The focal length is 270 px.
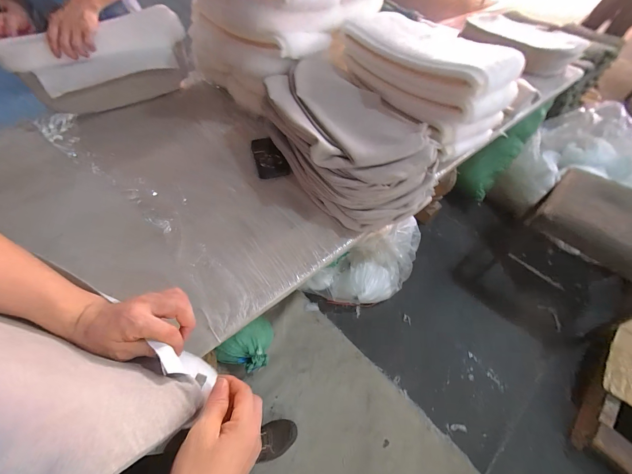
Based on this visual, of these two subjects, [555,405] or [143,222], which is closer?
[143,222]

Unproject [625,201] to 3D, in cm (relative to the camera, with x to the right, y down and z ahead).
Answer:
(113.5, -13.2, 97.3)

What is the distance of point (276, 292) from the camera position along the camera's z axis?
51.3cm

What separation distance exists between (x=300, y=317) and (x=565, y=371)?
3.695 feet

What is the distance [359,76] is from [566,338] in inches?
54.30

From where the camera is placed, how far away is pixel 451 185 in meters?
1.327

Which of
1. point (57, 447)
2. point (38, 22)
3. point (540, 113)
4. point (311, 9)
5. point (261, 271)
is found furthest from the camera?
point (540, 113)

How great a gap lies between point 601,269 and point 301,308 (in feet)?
4.760

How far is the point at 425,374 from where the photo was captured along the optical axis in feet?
3.609

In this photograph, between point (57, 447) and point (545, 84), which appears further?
point (545, 84)

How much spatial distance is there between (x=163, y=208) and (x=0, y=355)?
0.398m

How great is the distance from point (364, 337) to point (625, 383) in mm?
932

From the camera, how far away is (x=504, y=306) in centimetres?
130.2

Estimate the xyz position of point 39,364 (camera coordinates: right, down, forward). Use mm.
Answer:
(-282, 130, 271)

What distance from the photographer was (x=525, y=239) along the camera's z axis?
1411 mm

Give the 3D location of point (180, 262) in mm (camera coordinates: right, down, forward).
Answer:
(-273, 51, 534)

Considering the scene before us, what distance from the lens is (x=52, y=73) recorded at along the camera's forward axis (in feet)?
2.310

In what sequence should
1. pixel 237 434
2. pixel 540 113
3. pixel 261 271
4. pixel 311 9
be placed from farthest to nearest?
pixel 540 113 > pixel 311 9 > pixel 261 271 > pixel 237 434

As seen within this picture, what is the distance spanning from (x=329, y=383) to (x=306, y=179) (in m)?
0.853

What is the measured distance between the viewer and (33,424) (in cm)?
21.9

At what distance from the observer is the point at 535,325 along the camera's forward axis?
1227 millimetres

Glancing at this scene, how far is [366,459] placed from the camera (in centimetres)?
93.4

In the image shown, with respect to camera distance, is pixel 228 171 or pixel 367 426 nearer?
pixel 228 171
